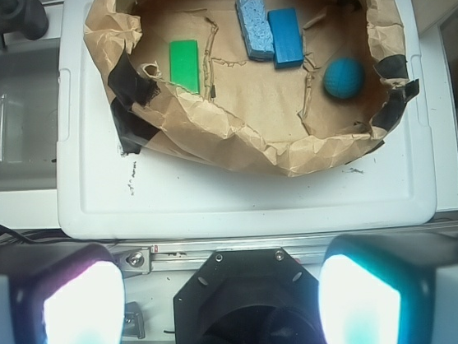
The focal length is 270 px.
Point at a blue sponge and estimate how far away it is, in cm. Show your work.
Position in the image: (256, 33)
Edges: (242, 31), (268, 24)
Apparent span = √((268 − 242)² + (31 − 24)²) = 27 px
Real span ≈ 2.9 cm
Distance = focal length × real span / apparent span = 270 × 2.9 / 27 = 29.0 cm
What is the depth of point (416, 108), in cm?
30.0
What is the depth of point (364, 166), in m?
0.296
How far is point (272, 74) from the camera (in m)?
0.291
